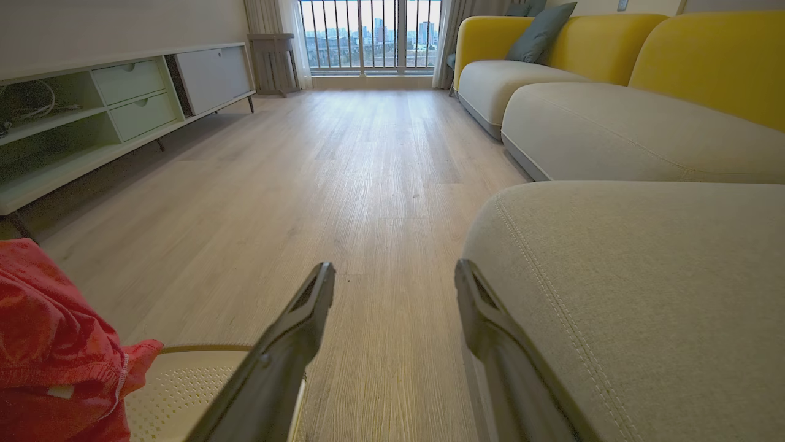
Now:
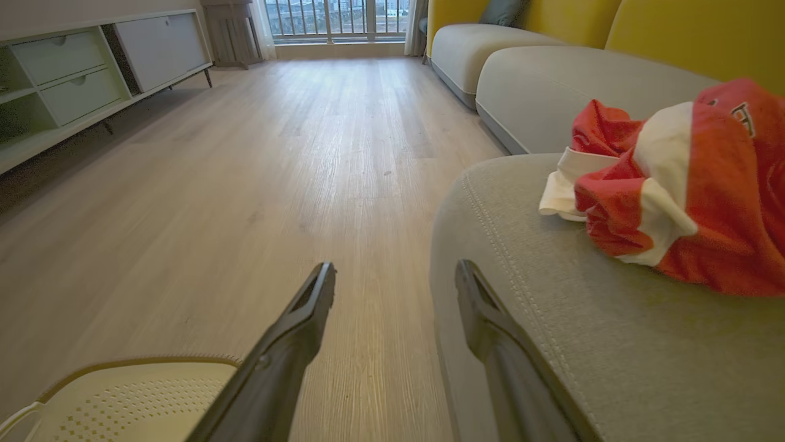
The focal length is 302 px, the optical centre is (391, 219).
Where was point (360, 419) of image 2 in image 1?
[391, 420]
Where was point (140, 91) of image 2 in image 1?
[192, 113]
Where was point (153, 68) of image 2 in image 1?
[204, 94]
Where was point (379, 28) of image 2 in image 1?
[409, 62]
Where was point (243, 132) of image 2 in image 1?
[281, 154]
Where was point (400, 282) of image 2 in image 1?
[428, 297]
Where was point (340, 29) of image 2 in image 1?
[372, 63]
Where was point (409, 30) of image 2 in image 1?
[437, 65]
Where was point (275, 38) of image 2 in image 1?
[312, 70]
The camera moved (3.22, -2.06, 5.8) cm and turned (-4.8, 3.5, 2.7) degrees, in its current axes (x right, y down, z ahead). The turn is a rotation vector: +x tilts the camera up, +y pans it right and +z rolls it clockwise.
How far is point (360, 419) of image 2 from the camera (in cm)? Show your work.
In image 1: (391, 420)
Lens distortion: small
Without the rotation = (391, 420) rotated by (4.8, -3.5, -2.7) degrees = (381, 386)
Disparity in y = 386 - 419 = -33 px
Pixels from centre = 386 - 219 = 167 px
Depth = (focal length * move down - pixels from centre * move ahead) / disparity = (302 * (-2.06) - 167 * 5.8) / (-33) = (-622.12 - 968.6) / (-33) = -1590.72 / (-33) = 48.2 cm
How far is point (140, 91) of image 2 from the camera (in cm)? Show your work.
In image 1: (192, 113)
Lens distortion: too large to triangulate
Depth: about 150.9 cm
